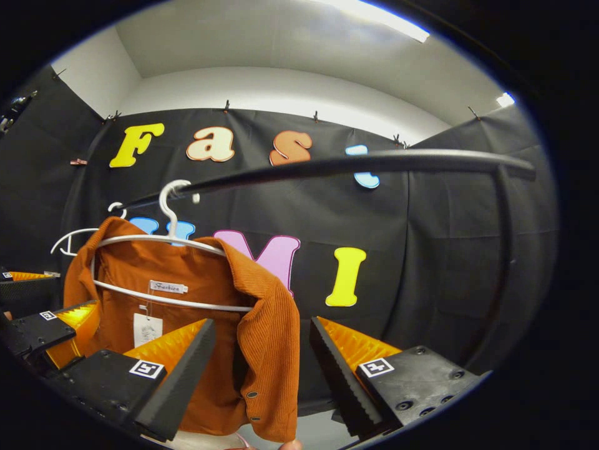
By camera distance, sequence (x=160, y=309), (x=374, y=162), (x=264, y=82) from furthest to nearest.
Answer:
(x=264, y=82) → (x=160, y=309) → (x=374, y=162)

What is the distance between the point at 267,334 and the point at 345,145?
43.32 inches

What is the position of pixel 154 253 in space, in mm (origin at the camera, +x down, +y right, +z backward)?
(48, -214, -238)

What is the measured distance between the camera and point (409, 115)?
1595 millimetres

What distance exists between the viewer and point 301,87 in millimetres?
1219

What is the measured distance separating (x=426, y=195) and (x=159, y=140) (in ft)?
4.847

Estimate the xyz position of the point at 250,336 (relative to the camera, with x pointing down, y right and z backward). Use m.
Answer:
(0.159, -0.055, -0.210)

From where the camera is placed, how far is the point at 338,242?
84.0 cm

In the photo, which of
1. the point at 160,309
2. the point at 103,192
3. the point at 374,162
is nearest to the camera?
the point at 374,162

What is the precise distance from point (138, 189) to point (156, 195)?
0.602m

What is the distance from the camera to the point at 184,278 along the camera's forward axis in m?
0.245

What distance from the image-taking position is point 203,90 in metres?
0.965

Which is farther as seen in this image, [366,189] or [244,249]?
[366,189]

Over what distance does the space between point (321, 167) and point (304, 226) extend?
66.4cm

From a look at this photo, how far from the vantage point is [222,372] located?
0.719 feet

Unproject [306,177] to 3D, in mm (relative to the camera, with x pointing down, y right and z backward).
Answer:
(-46, 7, -167)

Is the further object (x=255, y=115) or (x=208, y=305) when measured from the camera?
(x=255, y=115)

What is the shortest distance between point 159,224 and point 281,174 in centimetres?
71.3

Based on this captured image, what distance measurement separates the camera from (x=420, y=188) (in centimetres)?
104.4

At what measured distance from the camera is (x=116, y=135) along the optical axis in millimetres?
632

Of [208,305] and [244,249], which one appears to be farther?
[244,249]

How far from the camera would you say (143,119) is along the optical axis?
70.1 centimetres

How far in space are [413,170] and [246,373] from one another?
36.3cm
